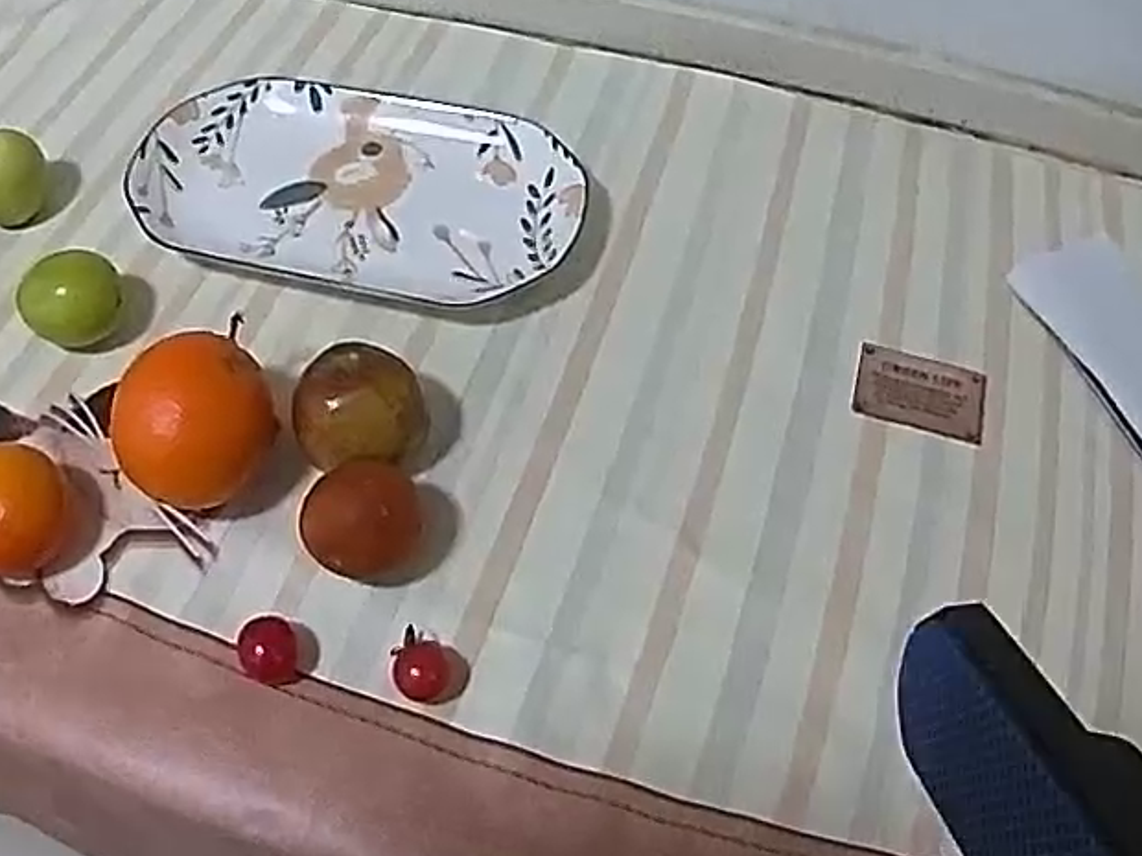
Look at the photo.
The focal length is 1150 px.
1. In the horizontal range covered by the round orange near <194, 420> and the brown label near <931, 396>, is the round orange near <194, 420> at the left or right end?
left
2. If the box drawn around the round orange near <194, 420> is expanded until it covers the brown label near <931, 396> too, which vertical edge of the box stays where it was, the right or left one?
left
